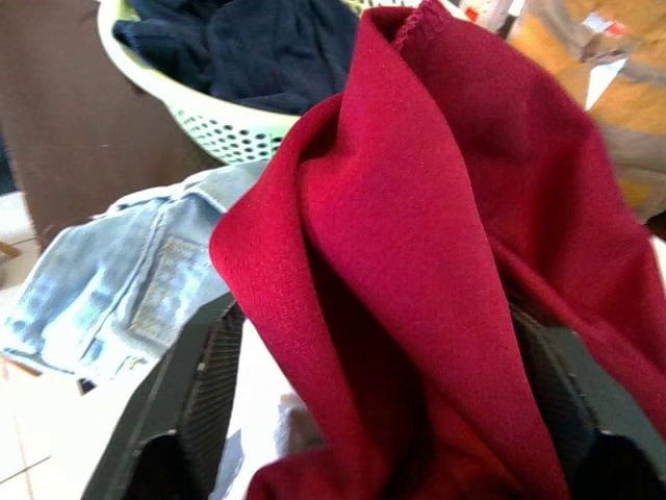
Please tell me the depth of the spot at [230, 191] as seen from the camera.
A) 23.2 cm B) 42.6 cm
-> A
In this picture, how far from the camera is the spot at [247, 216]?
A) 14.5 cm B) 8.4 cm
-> B
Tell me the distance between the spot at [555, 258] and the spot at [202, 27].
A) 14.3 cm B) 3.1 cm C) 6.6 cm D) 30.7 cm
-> D
